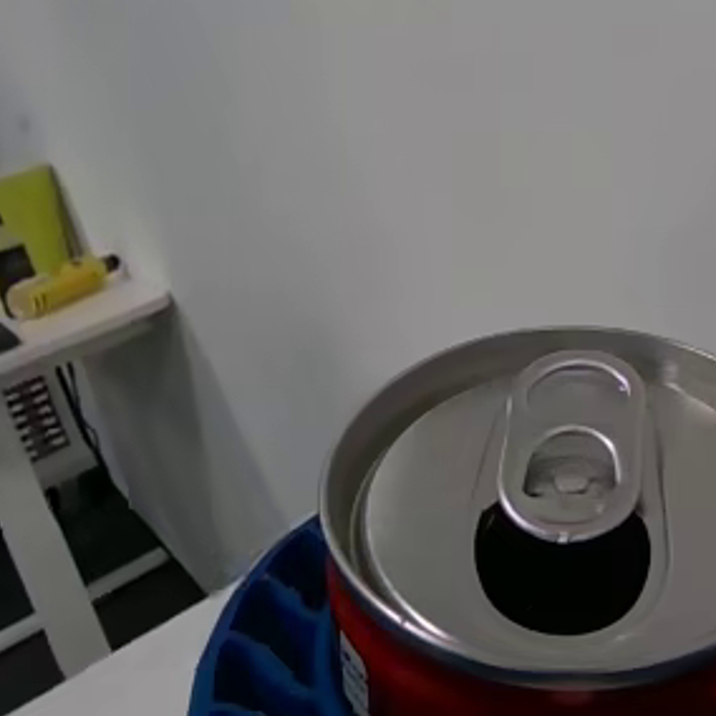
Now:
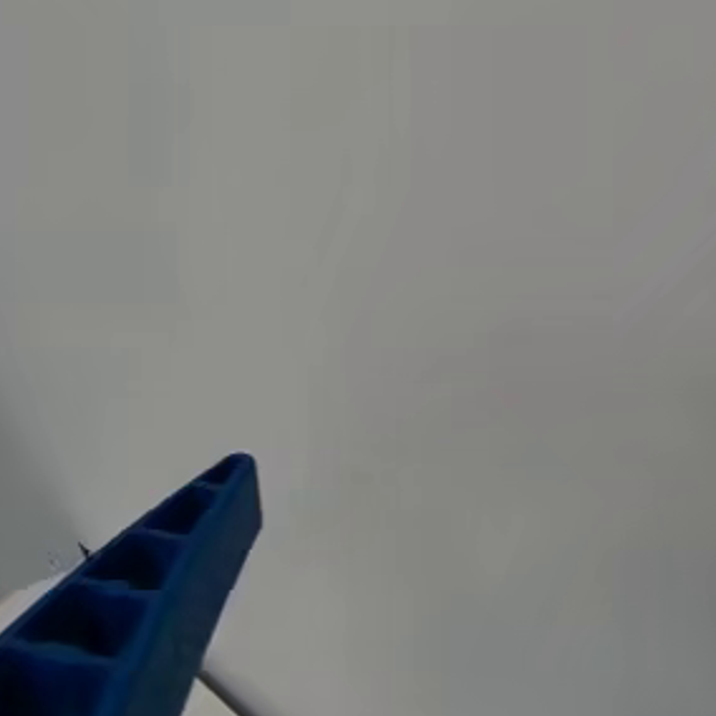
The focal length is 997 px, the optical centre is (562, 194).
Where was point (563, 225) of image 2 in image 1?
out of view
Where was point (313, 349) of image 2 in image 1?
[627, 215]
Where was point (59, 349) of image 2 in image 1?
[419, 293]
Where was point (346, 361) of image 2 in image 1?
[650, 215]
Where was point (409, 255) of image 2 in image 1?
[693, 128]
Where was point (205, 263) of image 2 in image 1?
[552, 180]
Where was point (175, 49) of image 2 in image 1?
[543, 40]
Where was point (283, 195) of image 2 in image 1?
[612, 114]
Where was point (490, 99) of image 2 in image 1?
out of view
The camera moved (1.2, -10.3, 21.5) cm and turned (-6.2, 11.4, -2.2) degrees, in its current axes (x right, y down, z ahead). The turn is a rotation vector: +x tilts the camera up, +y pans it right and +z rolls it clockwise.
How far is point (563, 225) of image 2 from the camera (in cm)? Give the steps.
In image 1: out of view, so can't triangulate
Depth by eye ≈ 22.8 cm
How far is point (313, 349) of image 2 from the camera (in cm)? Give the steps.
In image 1: (627, 215)
Lens distortion: small
Corrected for the turn = (627, 215) rotated by (6.2, -11.4, 2.2) degrees = (429, 105)
Parallax in y = 105 - 349 = -244 px
Pixels from centre = 105 - 194 = -89 px
Depth = (focal length * move down - pixels from centre * move ahead) / parallax = (997 * (-10.3) - (-89) * 21.5) / (-244) = (-10269.1 - (-1913.5)) / (-244) = -8355.6 / (-244) = 34.2 cm
